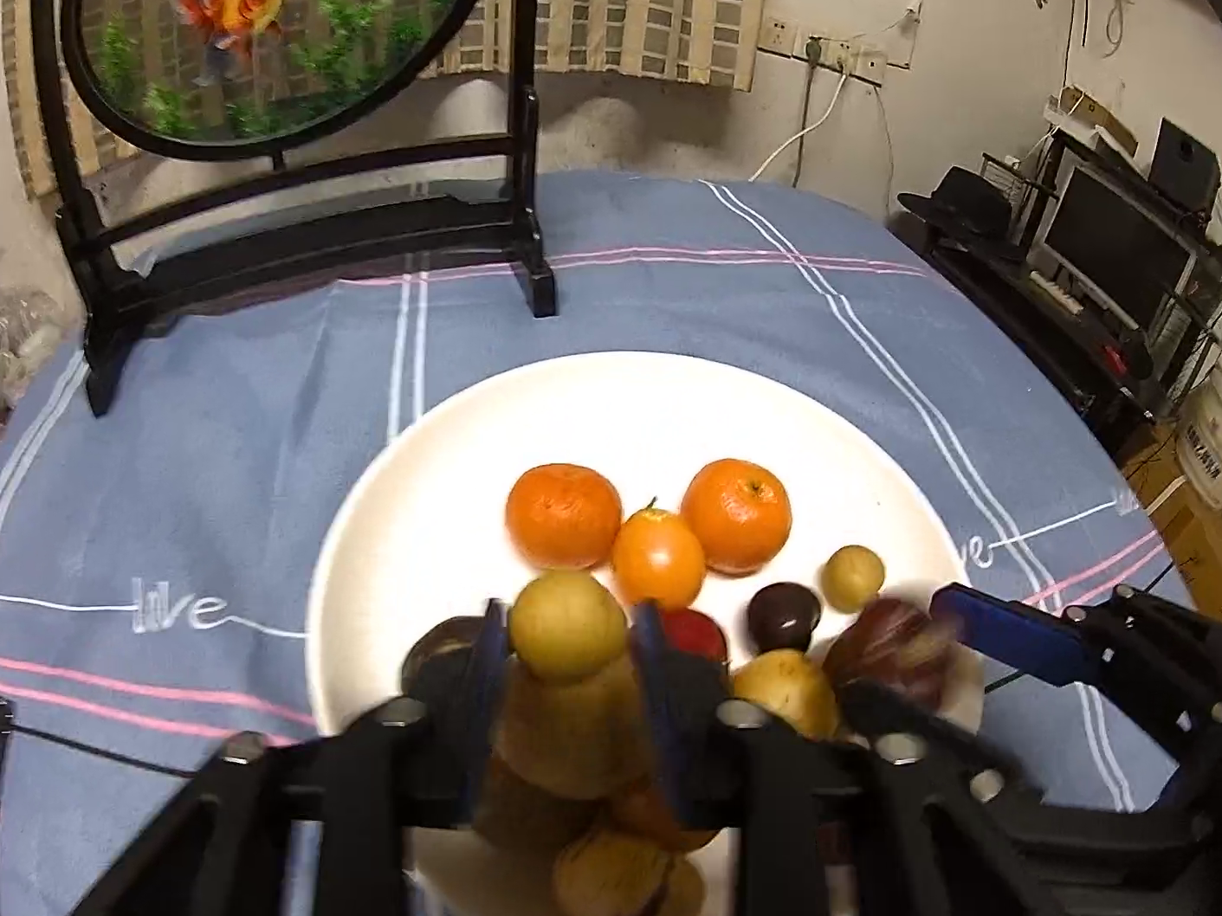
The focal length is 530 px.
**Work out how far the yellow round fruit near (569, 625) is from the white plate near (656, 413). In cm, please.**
Approx. 16.3 centimetres.

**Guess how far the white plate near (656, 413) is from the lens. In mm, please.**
Approx. 252 millimetres.

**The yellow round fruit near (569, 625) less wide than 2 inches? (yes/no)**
Yes.

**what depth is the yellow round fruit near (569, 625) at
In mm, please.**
Approx. 106 millimetres.

